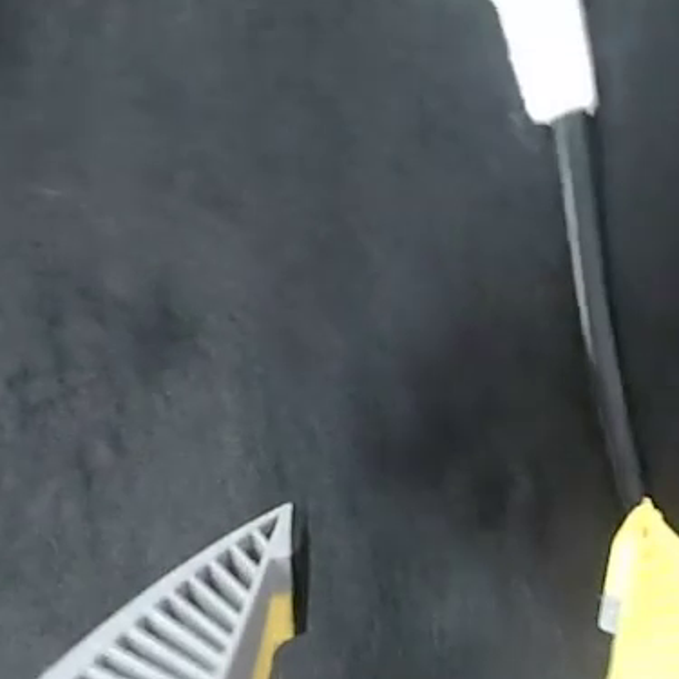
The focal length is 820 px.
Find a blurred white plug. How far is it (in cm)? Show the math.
Location: (544, 44)
Edge pixels: (508, 53), (587, 33)
Size in the image = √((587 - 508)² + (53 - 33)²) = 81 px
Real size ≈ 1.1 cm
Distance from the camera = focal length · real size / size in the image = 820 · 1.1 / 81 = 11.1 cm
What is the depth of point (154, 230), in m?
0.139
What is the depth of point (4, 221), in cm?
14.3
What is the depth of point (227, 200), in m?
0.136
